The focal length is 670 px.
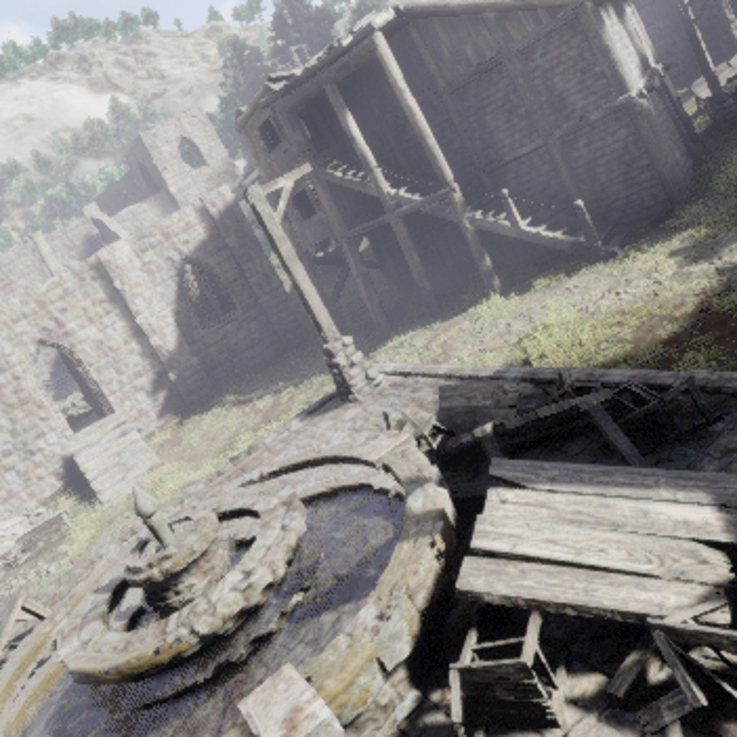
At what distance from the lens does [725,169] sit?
66.4 ft

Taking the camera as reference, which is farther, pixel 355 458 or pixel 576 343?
pixel 576 343

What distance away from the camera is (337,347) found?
45.0 ft

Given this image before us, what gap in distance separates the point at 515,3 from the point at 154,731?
2050 centimetres

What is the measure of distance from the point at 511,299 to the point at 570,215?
12.7 ft

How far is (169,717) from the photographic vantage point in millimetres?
6253

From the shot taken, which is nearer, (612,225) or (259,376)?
(612,225)

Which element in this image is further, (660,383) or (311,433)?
(311,433)

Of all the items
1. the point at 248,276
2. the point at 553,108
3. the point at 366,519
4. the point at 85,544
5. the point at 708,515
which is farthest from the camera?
the point at 248,276

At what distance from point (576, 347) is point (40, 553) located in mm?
16960

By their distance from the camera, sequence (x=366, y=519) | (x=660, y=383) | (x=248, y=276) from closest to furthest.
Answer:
(x=366, y=519) < (x=660, y=383) < (x=248, y=276)

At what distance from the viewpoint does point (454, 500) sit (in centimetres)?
809

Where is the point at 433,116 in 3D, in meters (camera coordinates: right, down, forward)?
(2.12, -8.59, 22.72)

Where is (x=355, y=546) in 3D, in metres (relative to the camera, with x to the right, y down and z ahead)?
(-0.18, 1.93, 7.48)

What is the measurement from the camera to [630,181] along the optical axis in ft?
68.0

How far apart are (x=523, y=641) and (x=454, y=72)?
799 inches

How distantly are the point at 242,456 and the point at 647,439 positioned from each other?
8.41m

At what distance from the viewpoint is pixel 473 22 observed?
67.8 ft

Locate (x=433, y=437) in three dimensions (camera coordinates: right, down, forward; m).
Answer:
(0.94, 1.03, 10.48)

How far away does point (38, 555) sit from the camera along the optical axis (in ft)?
66.9

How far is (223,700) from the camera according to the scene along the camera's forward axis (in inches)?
240

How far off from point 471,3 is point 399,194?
6.03 m

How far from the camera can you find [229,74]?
2989 inches
